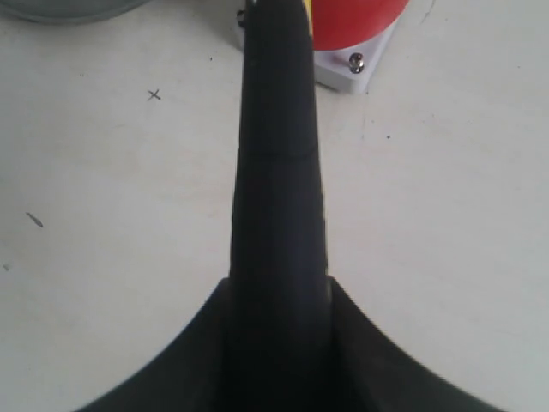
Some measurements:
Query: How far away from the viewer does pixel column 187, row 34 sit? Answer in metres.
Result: 0.276 metres
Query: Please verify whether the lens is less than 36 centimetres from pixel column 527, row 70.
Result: Yes
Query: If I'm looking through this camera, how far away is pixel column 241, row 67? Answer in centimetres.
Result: 26.8 centimetres
